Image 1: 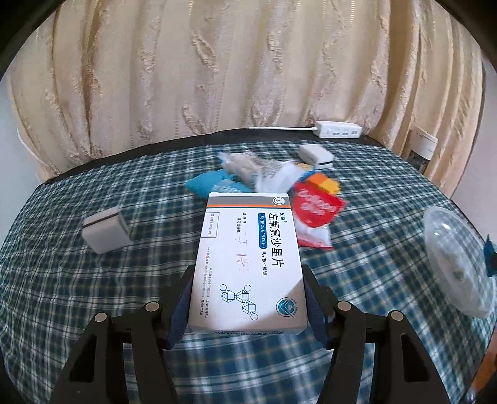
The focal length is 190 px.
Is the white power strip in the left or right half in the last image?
Right
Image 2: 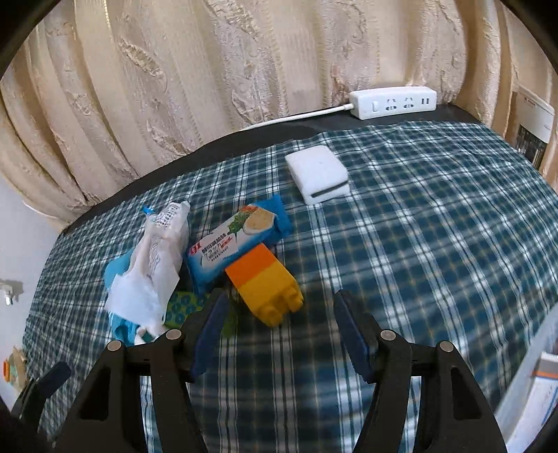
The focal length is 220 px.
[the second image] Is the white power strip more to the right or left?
Right
